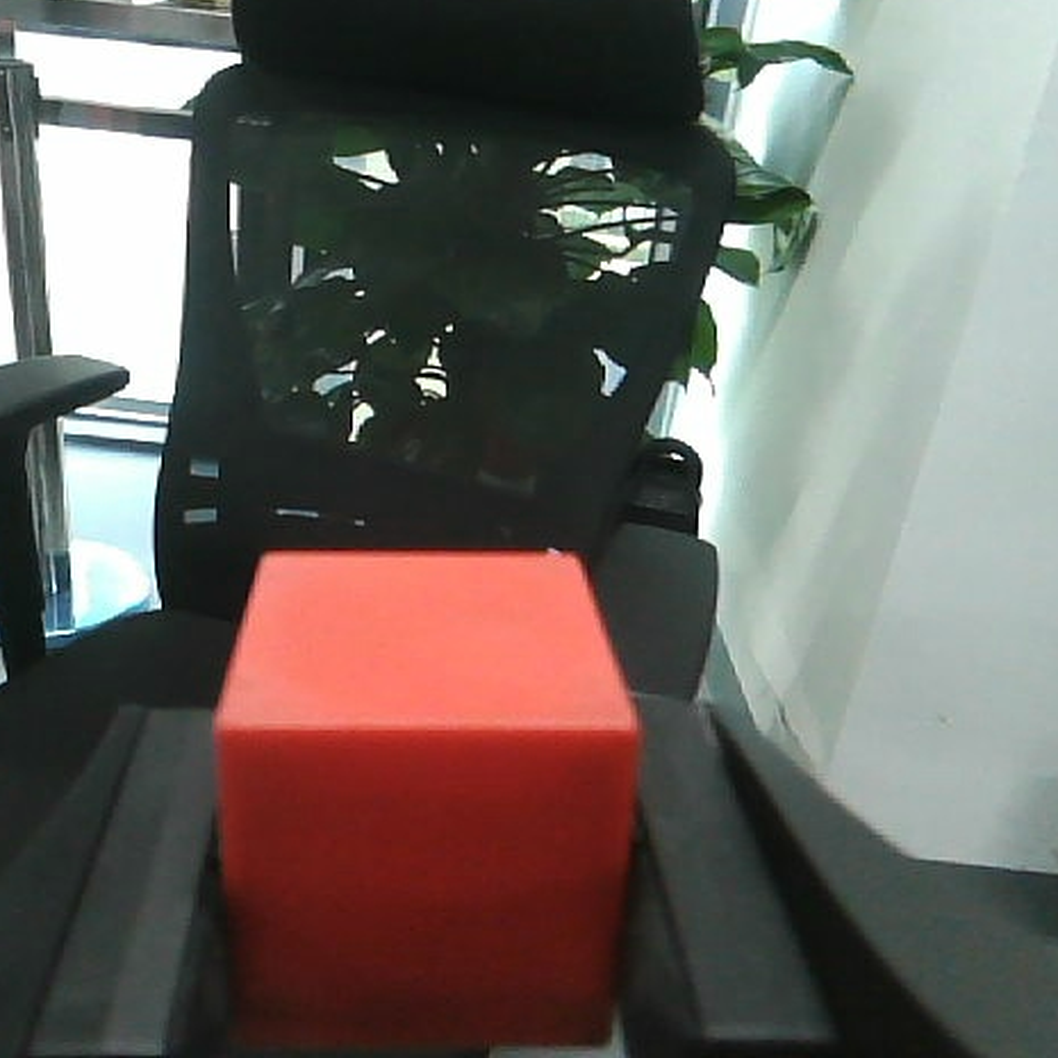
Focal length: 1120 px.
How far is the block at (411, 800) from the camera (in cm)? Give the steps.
True size ≈ 3.2 cm
Edges: (219, 800), (635, 800)
Size in the image = 635 − 219 = 416 px
Depth = focal length × true size / size in the image = 1120 × 3.2 / 416 = 8.6 cm
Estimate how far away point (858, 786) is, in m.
1.318
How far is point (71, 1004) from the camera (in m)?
0.073
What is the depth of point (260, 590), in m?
0.110
